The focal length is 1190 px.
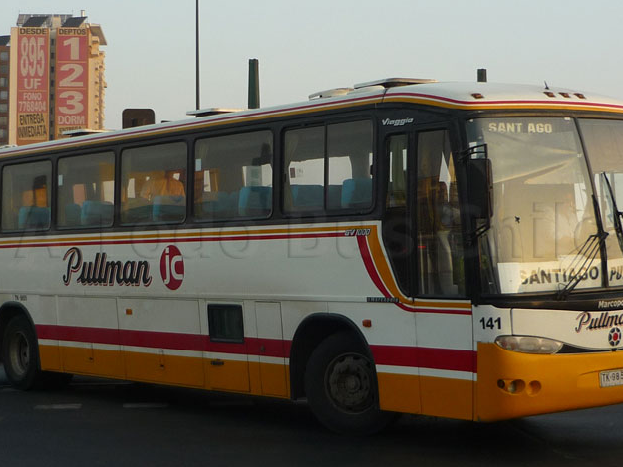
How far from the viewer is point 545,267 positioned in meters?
9.78

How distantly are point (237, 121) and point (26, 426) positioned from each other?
390cm

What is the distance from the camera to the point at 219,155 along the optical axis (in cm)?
1280

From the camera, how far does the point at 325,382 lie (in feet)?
37.6

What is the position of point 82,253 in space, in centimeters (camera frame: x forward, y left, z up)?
(1488, 288, -25)

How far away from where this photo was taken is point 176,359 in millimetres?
13440

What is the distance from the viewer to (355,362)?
11.2 metres

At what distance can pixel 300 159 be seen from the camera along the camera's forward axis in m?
11.8

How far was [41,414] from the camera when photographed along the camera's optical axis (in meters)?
13.5

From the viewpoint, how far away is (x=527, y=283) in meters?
9.71

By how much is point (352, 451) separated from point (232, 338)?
265cm

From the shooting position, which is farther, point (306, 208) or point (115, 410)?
point (115, 410)

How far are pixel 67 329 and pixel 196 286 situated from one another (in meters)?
2.98

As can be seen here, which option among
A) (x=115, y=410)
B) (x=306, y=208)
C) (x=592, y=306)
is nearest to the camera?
(x=592, y=306)

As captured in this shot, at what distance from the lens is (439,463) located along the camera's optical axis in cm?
975

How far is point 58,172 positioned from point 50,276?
1.36 meters

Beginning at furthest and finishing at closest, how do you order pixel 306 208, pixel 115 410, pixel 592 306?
1. pixel 115 410
2. pixel 306 208
3. pixel 592 306

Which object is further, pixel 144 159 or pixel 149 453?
pixel 144 159

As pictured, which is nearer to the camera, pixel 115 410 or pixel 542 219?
pixel 542 219

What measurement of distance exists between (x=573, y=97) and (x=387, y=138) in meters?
1.70

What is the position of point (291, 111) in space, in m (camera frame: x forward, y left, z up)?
(11.92, 0.20, 1.23)

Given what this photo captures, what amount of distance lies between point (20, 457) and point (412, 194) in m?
4.10

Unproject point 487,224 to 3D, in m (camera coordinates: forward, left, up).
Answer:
(9.70, -1.44, 0.07)
